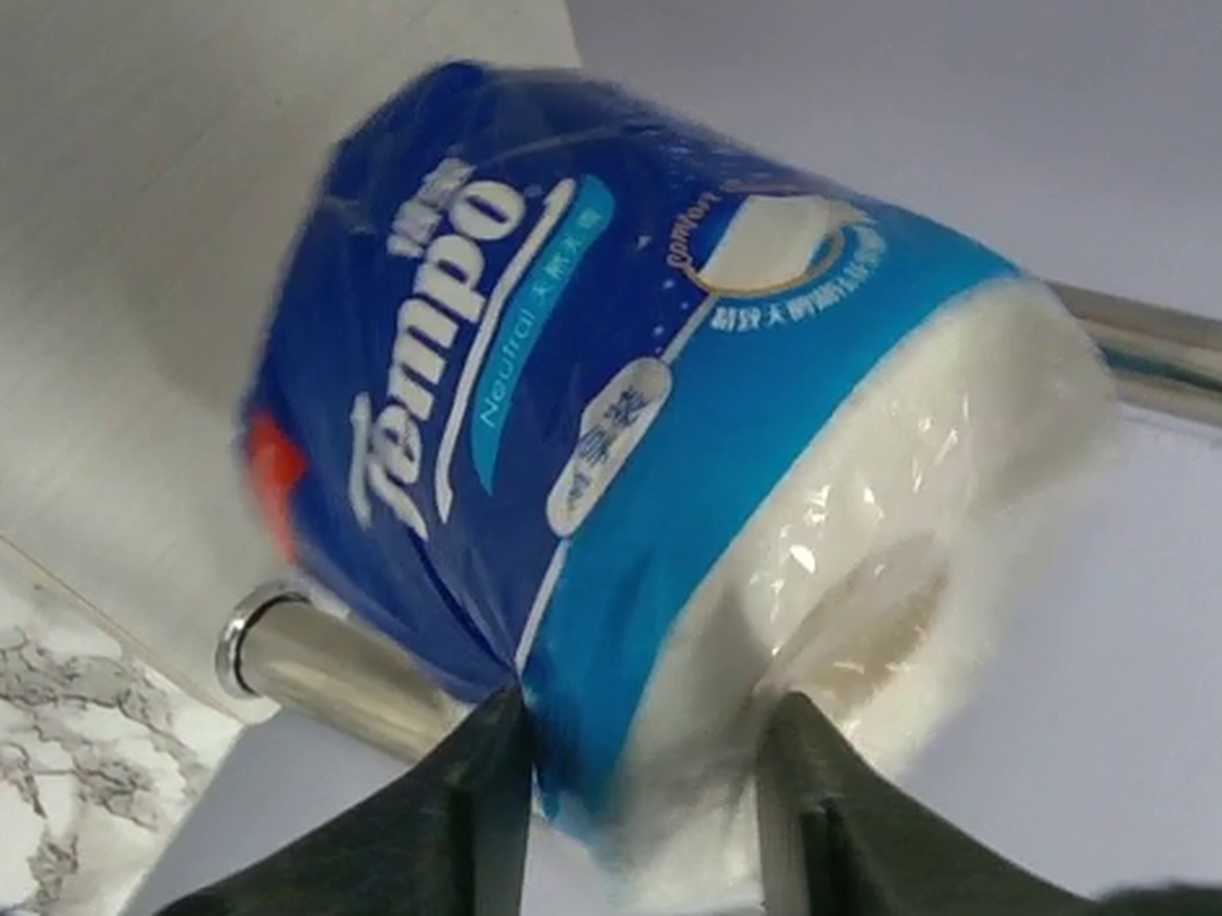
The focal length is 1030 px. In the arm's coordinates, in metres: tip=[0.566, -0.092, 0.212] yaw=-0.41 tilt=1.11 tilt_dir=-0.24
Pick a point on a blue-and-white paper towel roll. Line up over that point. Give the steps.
Blue-and-white paper towel roll: pixel (649, 424)
Spot straight below the gripper: (70, 480)
Error right in the image ≈ -0.001 m
Error up in the image ≈ 0.048 m
Image right, in the arm's axes = (cos(yaw), sin(yaw)) = (cos(-0.41), sin(-0.41)) = (0.917, -0.399)
Image up, in the arm's axes = (-sin(yaw), cos(yaw)) = (0.399, 0.917)
Move = error right · image right + error up · image up = -0.001 · (0.917, -0.399) + 0.048 · (0.399, 0.917) = (0.018, 0.044) m
New position = tip + move = (0.566, -0.092) + (0.018, 0.044) = (0.584, -0.048) m
Distance to move = √(0.018² + 0.044²) = 0.048 m
Already lined up (within 0.02 m)? 0.048 ≥ 0.02, so no
